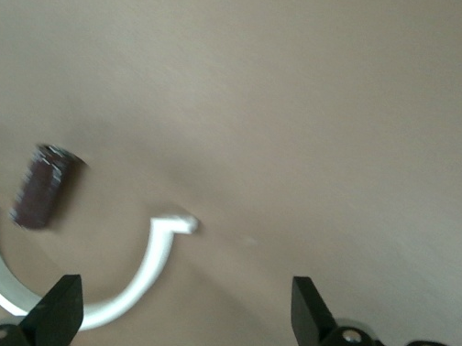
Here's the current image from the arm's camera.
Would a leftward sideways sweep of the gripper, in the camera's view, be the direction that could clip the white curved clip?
yes
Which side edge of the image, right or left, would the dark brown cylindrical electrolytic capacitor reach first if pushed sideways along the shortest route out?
left
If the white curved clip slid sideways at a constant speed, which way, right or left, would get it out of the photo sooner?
left
